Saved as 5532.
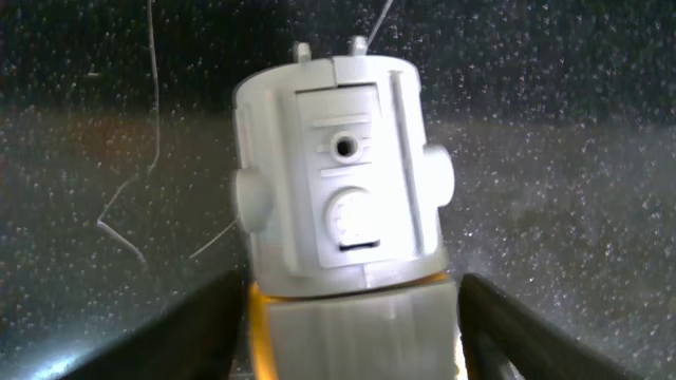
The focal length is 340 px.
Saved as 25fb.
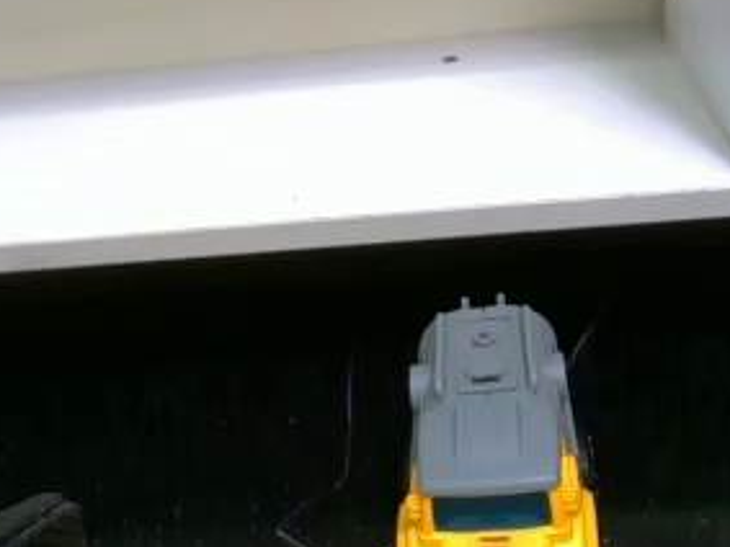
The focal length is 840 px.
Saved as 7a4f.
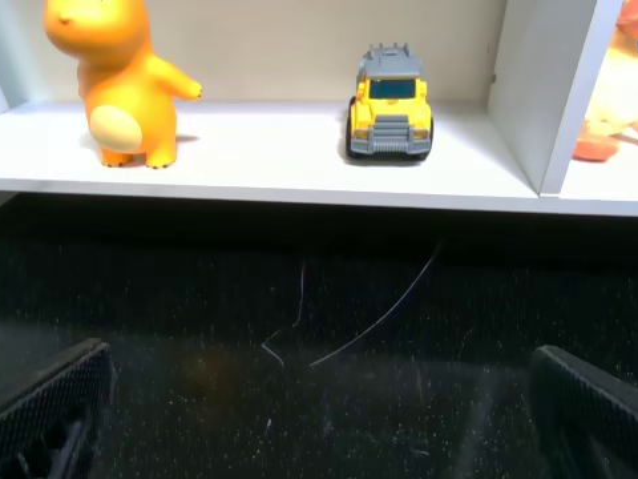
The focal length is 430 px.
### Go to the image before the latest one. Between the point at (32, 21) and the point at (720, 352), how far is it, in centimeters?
40.6 centimeters

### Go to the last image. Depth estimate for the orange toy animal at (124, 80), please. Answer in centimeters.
29.6 centimeters

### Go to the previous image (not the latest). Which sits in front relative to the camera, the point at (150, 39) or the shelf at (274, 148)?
the shelf at (274, 148)

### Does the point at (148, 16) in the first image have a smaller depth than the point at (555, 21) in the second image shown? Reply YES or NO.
YES

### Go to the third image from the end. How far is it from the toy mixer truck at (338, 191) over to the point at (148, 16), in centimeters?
12.7 centimeters

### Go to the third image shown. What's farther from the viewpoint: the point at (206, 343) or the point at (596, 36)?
the point at (206, 343)

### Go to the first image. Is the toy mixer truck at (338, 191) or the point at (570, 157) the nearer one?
the toy mixer truck at (338, 191)

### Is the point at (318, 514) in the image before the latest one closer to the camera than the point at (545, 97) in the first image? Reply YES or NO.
NO

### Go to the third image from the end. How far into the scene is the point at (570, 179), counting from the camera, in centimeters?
15.2 centimeters

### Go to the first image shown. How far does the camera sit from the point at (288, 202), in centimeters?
7.7 centimeters

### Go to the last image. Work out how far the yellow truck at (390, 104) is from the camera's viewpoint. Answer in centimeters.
31.3 centimeters

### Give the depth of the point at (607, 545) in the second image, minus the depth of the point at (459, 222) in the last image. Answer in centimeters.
-16.2 centimeters

